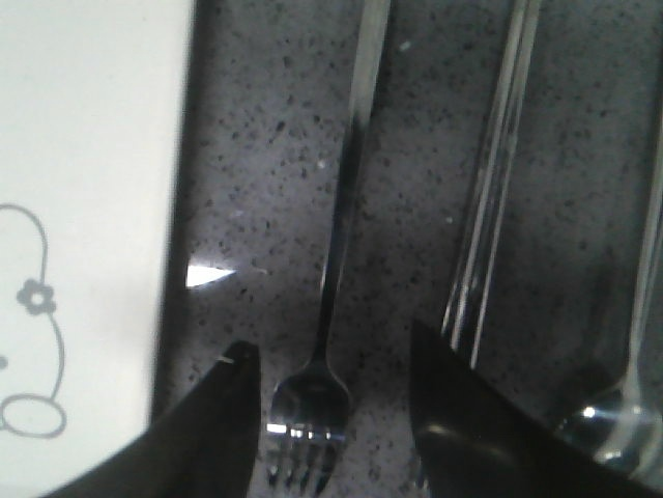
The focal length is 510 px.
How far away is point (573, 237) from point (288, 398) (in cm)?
10.4

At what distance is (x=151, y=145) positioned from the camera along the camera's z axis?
0.155 m

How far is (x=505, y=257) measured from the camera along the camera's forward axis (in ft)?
0.538

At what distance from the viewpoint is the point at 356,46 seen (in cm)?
15.7

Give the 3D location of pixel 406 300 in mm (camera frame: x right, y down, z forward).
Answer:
(25, 20, 164)

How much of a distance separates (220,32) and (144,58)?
2.4 centimetres

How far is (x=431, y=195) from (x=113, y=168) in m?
0.099

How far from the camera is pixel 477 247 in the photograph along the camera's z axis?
16.3cm

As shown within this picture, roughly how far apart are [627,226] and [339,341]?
3.90 inches

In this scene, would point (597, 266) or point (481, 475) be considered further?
point (597, 266)

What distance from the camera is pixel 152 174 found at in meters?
0.156

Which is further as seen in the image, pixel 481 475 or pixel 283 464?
pixel 283 464

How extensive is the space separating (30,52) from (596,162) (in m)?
0.176

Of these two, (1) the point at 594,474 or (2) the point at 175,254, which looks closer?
(1) the point at 594,474

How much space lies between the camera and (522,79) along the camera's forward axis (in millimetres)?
159

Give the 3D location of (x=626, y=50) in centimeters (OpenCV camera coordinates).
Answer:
(9.2, -5.8, 16.0)

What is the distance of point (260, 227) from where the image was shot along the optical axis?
161 millimetres

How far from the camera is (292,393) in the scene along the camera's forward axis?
160 mm

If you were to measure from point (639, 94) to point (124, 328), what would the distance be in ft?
0.579

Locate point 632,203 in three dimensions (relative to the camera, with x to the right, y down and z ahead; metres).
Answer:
(0.097, -0.011, 0.164)

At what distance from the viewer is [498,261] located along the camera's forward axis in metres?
0.164
